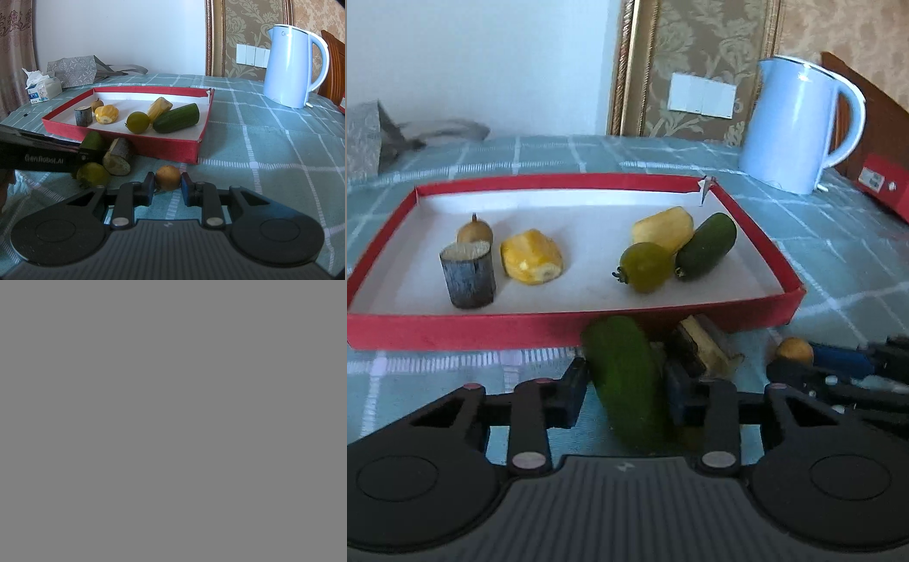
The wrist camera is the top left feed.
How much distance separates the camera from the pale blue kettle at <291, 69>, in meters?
0.308
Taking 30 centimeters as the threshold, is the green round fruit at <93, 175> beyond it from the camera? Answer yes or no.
no
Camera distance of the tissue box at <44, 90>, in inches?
17.7
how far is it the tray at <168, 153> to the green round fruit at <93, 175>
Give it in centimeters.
9.0
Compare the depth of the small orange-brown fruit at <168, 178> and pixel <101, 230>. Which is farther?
small orange-brown fruit at <168, 178>
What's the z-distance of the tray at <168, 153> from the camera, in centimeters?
19.1
